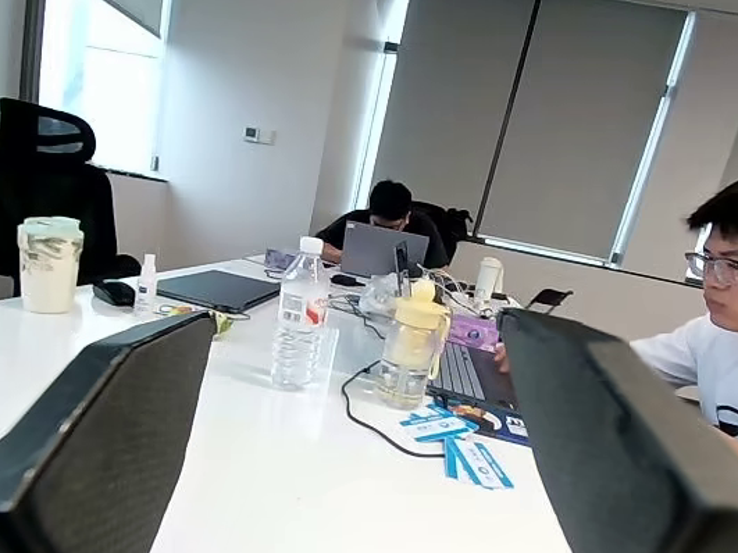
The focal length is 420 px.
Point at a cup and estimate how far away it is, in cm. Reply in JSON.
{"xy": [50, 241], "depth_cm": 64.9}
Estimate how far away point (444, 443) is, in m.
0.555
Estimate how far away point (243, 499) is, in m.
0.388
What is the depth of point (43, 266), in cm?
65.6
